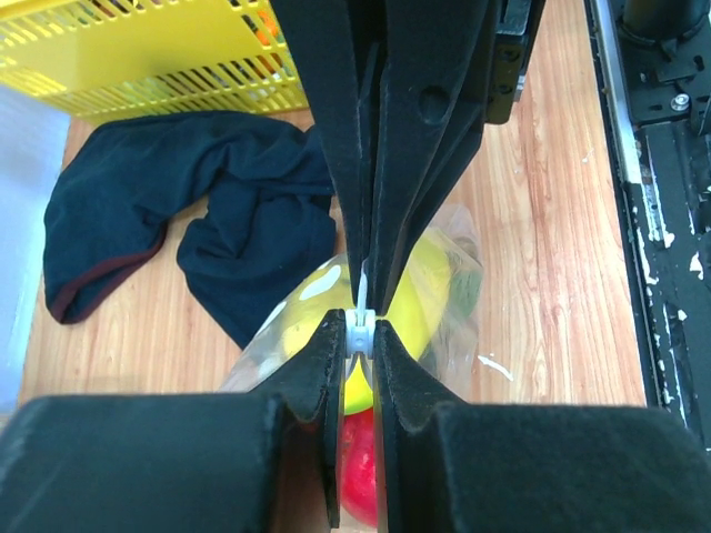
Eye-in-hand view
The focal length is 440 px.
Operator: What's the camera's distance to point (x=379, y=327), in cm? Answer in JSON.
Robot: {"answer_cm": 13.0}
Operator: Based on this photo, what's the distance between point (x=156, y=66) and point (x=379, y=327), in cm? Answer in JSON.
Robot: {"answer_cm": 41.8}
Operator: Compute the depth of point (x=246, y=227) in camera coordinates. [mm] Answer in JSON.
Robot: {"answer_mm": 461}
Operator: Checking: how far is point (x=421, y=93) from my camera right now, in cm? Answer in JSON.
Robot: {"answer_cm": 10.5}
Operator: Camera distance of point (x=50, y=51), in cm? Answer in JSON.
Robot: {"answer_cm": 40.3}
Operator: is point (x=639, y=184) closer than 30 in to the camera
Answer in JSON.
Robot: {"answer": true}
